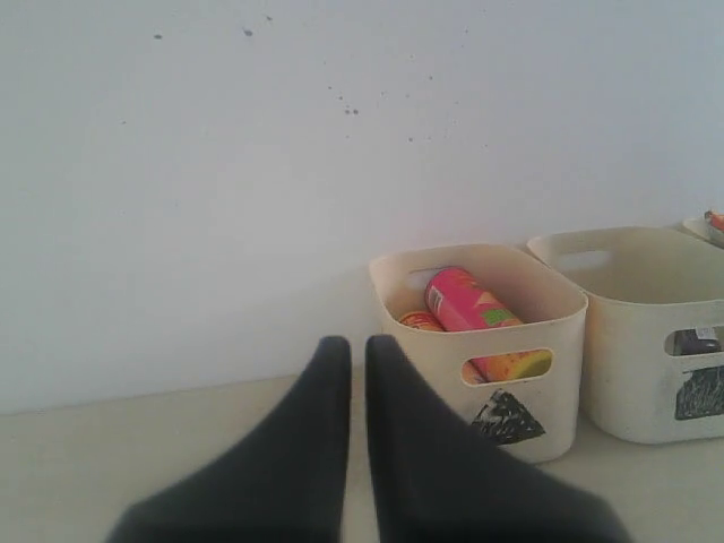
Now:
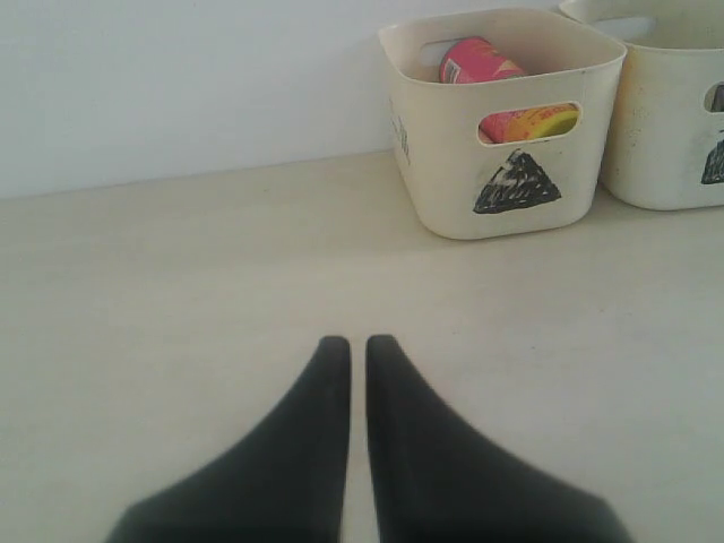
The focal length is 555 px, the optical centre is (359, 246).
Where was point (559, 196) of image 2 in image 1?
[543, 431]
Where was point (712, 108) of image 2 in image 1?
[673, 351]
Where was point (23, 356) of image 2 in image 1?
out of view
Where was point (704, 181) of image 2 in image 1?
[677, 417]
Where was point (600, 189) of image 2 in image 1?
[582, 419]
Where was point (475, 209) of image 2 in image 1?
hidden
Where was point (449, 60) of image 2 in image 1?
[433, 287]
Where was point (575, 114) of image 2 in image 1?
[549, 357]
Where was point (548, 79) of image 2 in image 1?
[520, 330]
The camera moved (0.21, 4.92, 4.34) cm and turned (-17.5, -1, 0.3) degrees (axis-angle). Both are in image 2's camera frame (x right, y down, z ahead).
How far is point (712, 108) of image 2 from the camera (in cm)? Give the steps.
In image 1: (673, 351)
Lens distortion: small
Without the rotation = (673, 351) rotated by (17.5, 1, -0.3) degrees = (683, 178)
Parallax in y = 178 - 108 = 70 px
Pixels from centre = 178 - 246 = -68 px
Depth = (focal length * move down - pixels from centre * move ahead) / parallax = (555 * 4.92 - (-68) * 4.34) / 70 = (2730.6 - (-295.12)) / 70 = 3025.72 / 70 = 43.2 cm
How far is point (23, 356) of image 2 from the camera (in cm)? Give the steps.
In image 1: out of view, so can't triangulate
Estimated depth: about 43.2 cm
